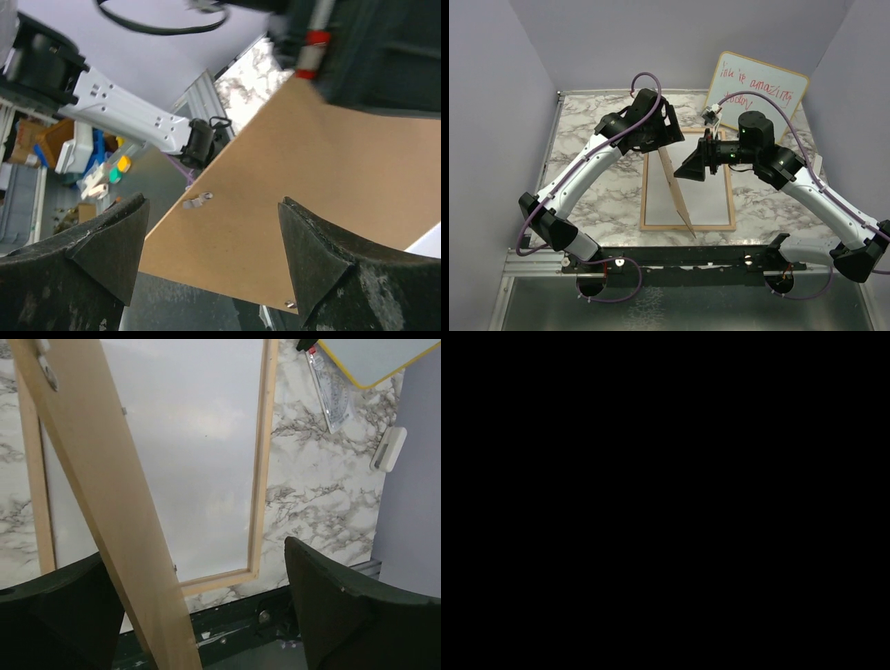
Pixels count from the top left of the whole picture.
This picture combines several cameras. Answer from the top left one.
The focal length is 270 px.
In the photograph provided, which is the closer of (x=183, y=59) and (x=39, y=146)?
(x=183, y=59)

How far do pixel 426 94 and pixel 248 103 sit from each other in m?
0.523

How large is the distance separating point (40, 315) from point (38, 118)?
2758 mm

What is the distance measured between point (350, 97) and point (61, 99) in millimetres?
352

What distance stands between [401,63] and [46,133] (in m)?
2.385

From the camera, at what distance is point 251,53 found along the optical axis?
0.657 meters

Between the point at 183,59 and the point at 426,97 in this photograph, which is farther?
the point at 183,59

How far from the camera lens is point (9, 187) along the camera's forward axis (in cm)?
190.0

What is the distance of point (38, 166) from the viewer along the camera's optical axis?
2.150 m

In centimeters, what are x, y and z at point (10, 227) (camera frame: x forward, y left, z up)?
(176.7, 141.0, -40.0)

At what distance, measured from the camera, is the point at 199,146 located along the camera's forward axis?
50.0 centimetres

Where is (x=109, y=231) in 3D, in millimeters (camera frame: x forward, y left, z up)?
(101, 42, -24)

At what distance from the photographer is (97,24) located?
0.590 metres

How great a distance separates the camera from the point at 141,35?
0.634 m

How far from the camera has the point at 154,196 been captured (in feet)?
2.425

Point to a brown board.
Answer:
(276, 193)

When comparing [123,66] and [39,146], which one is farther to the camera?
[39,146]

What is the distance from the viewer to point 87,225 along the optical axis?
100mm
